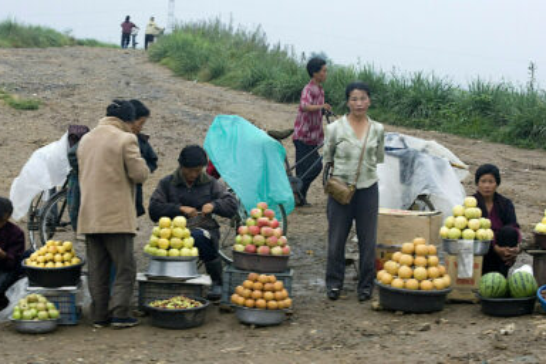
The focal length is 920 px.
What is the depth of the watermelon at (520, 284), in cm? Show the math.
Endpoints: (507, 284), (537, 284)
Actual span ~ 24.8 cm
Span in pixels = 537 - 507 = 30 px
Distance from the camera = focal length * actual span / span in pixels = 920 * 24.8 / 30 = 760.5 cm
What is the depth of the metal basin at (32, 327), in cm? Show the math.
Endpoints: (13, 327), (58, 326)
Actual span ~ 35.4 cm
Span in pixels = sqrt((58 - 13)**2 + (327 - 326)**2) = 45 px
Distance from the camera = focal length * actual span / span in pixels = 920 * 35.4 / 45 = 723.7 cm
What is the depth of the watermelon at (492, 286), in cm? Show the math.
Endpoints: (478, 285), (507, 285)
Actual span ~ 23.6 cm
Span in pixels = 507 - 478 = 29 px
Distance from the camera = focal length * actual span / span in pixels = 920 * 23.6 / 29 = 748.7 cm
